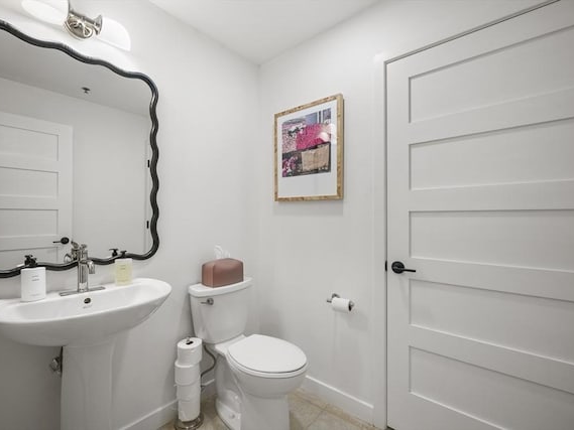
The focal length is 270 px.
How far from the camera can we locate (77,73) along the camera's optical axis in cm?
129

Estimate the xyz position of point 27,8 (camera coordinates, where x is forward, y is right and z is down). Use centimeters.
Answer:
(115, -113, -90)

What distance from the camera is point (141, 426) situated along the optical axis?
147 cm

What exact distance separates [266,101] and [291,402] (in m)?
2.15

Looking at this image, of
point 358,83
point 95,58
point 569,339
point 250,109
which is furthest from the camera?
point 250,109

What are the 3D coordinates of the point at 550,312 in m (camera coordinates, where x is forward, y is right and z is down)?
(1.16, 1.08, 0.40)

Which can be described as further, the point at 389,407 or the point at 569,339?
the point at 389,407

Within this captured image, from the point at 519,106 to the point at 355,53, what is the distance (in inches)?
35.7

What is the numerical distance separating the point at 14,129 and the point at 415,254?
196 cm

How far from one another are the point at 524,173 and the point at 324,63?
4.19 ft

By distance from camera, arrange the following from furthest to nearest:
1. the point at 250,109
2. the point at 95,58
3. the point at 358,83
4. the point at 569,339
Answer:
the point at 250,109, the point at 358,83, the point at 95,58, the point at 569,339

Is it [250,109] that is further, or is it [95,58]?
[250,109]

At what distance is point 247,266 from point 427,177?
1370 mm

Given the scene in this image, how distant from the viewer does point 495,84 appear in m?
1.26

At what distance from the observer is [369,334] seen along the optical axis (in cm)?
161

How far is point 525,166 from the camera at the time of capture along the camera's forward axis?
1.20m

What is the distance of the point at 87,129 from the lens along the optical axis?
1.35 m

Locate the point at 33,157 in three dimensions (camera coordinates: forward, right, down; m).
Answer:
(1.17, -1.12, -0.25)

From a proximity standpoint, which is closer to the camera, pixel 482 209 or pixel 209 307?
pixel 482 209

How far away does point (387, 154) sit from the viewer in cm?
156

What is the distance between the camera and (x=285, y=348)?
150 centimetres

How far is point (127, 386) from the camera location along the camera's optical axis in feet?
4.70

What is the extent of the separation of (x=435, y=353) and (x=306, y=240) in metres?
0.96
